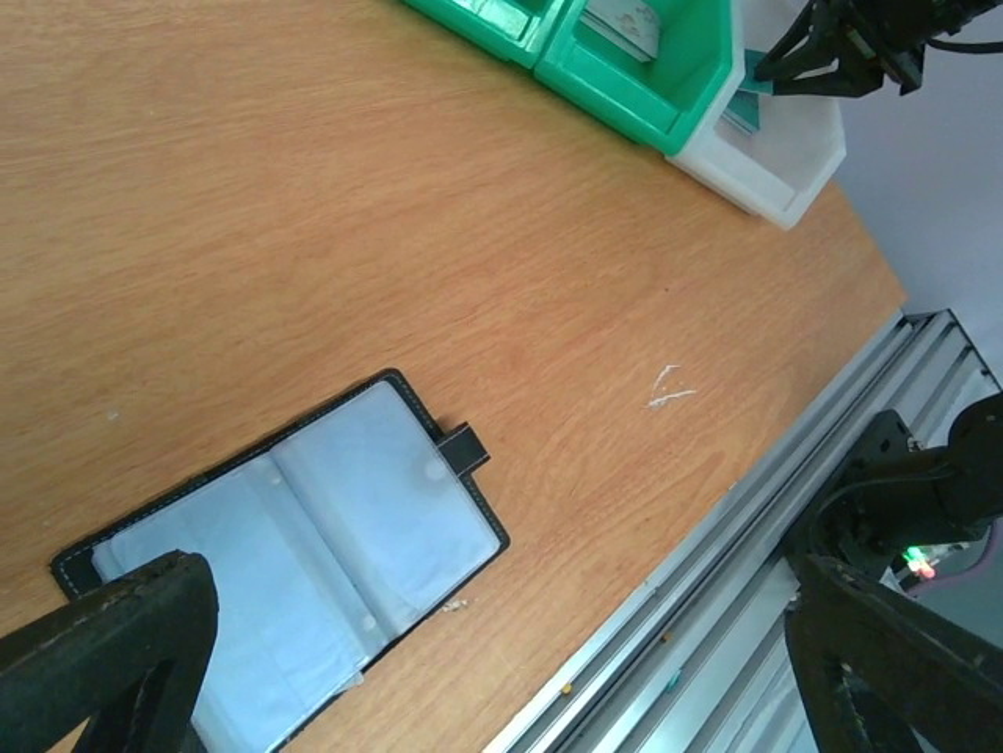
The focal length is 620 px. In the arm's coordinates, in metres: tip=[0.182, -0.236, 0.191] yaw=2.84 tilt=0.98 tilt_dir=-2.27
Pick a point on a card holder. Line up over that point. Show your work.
Card holder: at (342, 526)
Where the gripper would land: (274, 616)
Error right in the image ~ 0.022 m
Error up in the image ~ 0.036 m
Image right, in the arm's axes = (cos(yaw), sin(yaw)) = (cos(2.84), sin(2.84)) = (-0.955, 0.297)
Image up, in the arm's axes = (-sin(yaw), cos(yaw)) = (-0.297, -0.955)
Move = error right * image right + error up * image up = 0.022 * (-0.955, 0.297) + 0.036 * (-0.297, -0.955) = (-0.032, -0.028) m
New position = tip + move = (0.182, -0.236) + (-0.032, -0.028) = (0.150, -0.264) m
Distance to move = sqrt((-0.032)**2 + (-0.028)**2) = 0.043 m
Lined up before moving (within 0.02 m)? 0.043 >= 0.02, so no
